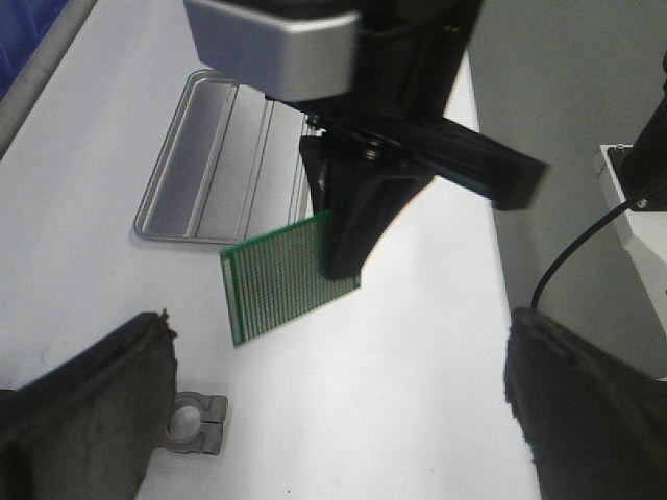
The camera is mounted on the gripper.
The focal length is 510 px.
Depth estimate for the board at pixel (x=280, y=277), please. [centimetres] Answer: The board at pixel (x=280, y=277) sits about 23.5 cm away.
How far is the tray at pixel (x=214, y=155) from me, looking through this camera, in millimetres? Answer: It's about 517 mm away.
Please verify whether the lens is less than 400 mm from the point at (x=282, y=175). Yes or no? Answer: No.
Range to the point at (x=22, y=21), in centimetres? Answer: Roughly 54.6 cm from the viewpoint.
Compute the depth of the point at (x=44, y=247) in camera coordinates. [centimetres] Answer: Close to 45.4 cm.
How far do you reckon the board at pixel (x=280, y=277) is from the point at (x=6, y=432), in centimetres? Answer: My estimate is 17.1 cm.
